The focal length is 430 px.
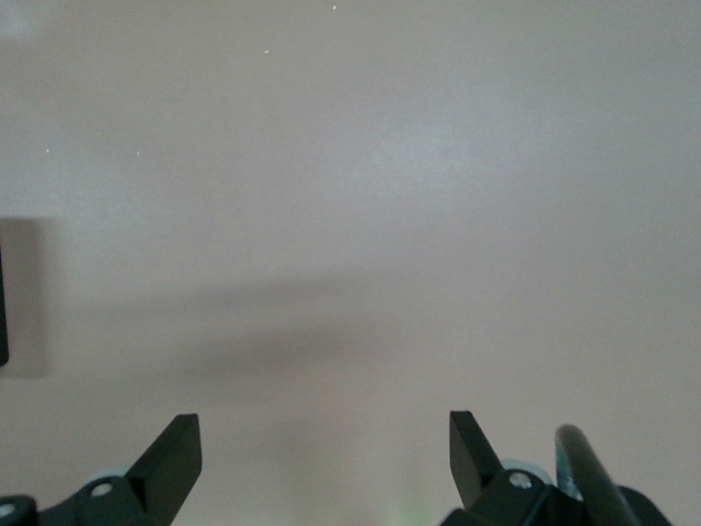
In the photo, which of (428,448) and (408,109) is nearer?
(408,109)

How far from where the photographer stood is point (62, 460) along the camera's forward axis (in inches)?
27.48

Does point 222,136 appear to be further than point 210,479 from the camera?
No

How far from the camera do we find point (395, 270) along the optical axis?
0.638 metres

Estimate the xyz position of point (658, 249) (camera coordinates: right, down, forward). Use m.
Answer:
(0.450, -0.023, 0.619)

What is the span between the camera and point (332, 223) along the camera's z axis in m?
0.633

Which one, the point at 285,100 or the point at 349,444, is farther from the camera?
the point at 349,444

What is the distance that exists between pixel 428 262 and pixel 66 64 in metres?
0.612

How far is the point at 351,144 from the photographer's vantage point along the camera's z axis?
2.029 ft

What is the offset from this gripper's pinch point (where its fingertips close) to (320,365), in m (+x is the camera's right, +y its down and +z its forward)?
(-0.040, 0.097, 0.497)

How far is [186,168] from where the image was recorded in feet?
2.074

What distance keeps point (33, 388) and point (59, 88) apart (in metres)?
0.476

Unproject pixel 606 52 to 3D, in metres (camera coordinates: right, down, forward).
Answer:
(0.355, -0.299, 0.589)

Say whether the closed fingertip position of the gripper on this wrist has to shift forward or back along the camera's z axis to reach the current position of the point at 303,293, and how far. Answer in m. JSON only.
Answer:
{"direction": "forward", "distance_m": 0.484}

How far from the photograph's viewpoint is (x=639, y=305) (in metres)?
0.630

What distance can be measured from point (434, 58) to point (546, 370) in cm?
49.3

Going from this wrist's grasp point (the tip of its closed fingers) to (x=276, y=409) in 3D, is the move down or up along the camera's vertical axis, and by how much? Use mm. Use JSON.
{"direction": "down", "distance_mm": 170}

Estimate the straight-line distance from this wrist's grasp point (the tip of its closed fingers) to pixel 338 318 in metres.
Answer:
0.488

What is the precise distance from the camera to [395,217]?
2.063ft

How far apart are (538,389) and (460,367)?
12.5 cm

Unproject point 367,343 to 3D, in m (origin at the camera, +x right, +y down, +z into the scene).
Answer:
(0.022, 0.121, 0.653)

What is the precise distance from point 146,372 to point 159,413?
72mm

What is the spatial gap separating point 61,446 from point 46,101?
550mm

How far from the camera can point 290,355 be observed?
661mm

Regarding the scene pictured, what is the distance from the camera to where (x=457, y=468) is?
5.34 inches
